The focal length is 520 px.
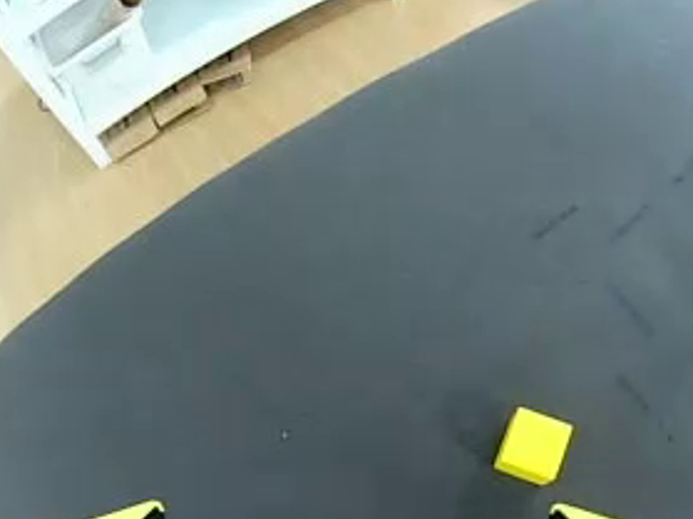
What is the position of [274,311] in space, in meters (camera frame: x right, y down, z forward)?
(-0.045, 0.032, 0.325)

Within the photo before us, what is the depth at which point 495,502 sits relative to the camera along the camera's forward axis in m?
0.249

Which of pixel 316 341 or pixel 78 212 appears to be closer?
pixel 316 341

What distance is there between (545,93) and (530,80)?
0.058 ft

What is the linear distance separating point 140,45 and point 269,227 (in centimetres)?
121.3

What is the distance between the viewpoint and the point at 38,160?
1.571m

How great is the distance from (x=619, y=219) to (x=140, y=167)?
140.1 cm

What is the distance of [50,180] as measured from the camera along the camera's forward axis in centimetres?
150.9

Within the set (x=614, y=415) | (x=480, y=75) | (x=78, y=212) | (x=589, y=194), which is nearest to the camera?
(x=614, y=415)

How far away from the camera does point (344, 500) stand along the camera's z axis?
26.3cm

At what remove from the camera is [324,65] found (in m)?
1.523

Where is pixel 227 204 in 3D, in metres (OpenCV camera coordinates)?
(-0.086, -0.041, 0.372)

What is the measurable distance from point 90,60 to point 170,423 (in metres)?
1.269

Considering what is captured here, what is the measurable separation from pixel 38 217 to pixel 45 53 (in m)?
0.515

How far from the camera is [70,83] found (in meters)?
1.244

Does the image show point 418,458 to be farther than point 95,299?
No

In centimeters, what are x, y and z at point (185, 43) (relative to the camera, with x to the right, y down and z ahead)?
(-48.0, -65.9, 142.9)

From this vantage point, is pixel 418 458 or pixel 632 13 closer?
pixel 418 458

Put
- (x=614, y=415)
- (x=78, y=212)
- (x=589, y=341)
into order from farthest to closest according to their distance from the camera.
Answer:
(x=78, y=212) > (x=589, y=341) > (x=614, y=415)

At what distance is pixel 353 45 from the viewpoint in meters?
1.550

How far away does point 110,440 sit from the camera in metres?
0.299

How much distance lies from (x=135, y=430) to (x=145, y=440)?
0.010m

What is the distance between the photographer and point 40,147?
1600 mm
